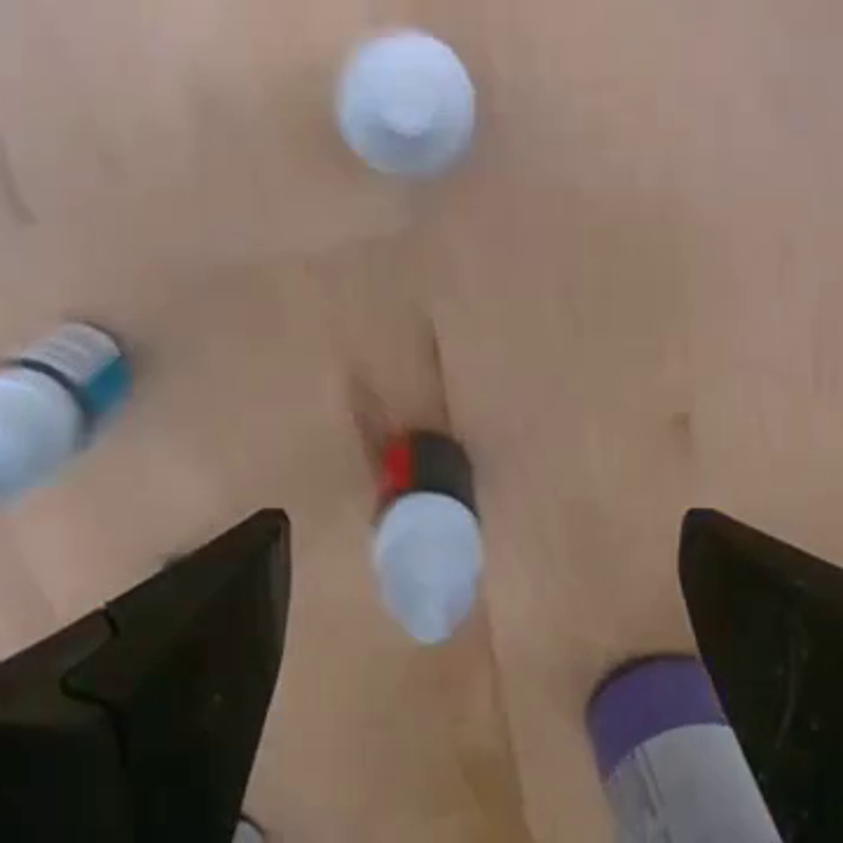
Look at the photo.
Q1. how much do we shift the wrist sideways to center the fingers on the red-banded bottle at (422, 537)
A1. 12 mm left

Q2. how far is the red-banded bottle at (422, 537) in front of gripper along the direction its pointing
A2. approx. 8 mm

